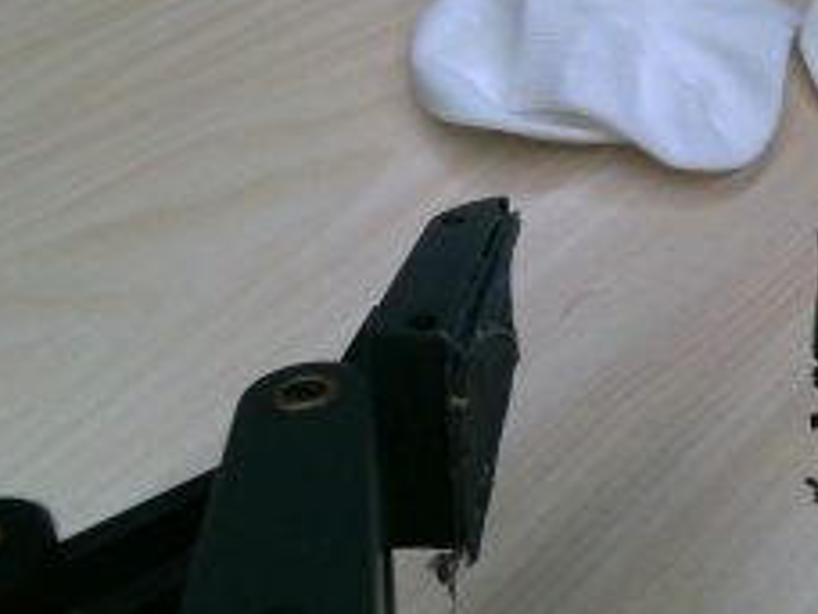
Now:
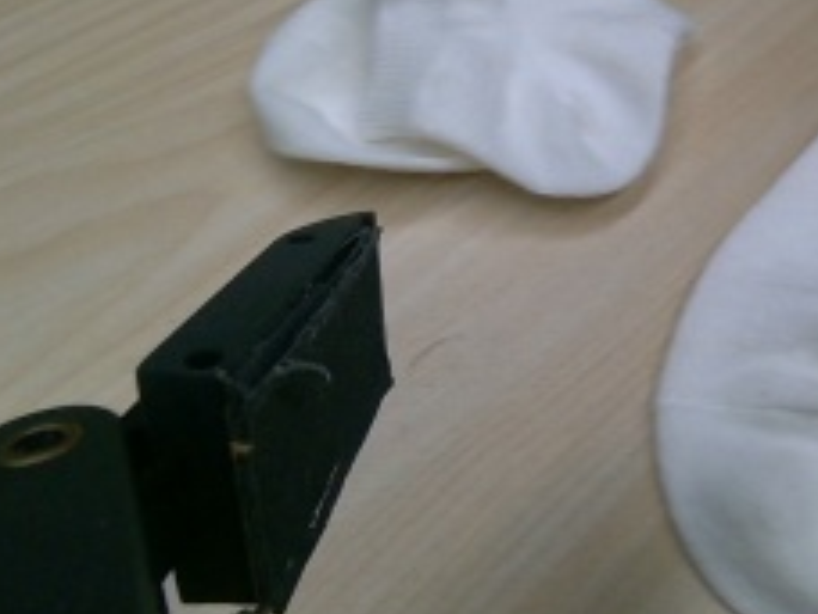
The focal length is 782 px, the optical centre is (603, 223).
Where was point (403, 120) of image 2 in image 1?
[553, 93]
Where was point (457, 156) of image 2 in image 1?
[600, 128]
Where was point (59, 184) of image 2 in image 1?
[245, 139]
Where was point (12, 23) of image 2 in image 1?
out of view
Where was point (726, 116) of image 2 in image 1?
out of view
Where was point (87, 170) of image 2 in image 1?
[268, 127]
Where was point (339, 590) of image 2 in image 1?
[515, 500]
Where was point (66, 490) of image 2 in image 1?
on the gripper
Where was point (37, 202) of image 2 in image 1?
[228, 154]
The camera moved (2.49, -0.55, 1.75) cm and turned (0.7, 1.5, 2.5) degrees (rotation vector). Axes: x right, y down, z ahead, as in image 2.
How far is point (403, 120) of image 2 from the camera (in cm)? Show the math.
Match in image 1: (553, 93)
Lens distortion: small
With the camera's turn undone = (553, 93) rotated by (-0.7, -1.5, -2.5) degrees = (527, 105)
Parallax in x = 527 - 403 = 124 px
Pixels from centre = 527 - 603 = -76 px
Depth = (focal length * move right - pixels from centre * move ahead) / parallax = (782 * 2.49 - (-76) * 1.75) / 124 = (1947.18 - (-133)) / 124 = 2080.18 / 124 = 16.8 cm
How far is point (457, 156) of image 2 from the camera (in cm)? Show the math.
Match in image 1: (600, 128)
Lens distortion: small
With the camera's turn undone = (600, 128) rotated by (-0.7, -1.5, -2.5) degrees = (576, 138)
Parallax in x = 576 - 457 = 119 px
Pixels from centre = 576 - 603 = -27 px
Depth = (focal length * move right - pixels from centre * move ahead) / parallax = (782 * 2.49 - (-27) * 1.75) / 119 = (1947.18 - (-47.25)) / 119 = 1994.43 / 119 = 16.8 cm
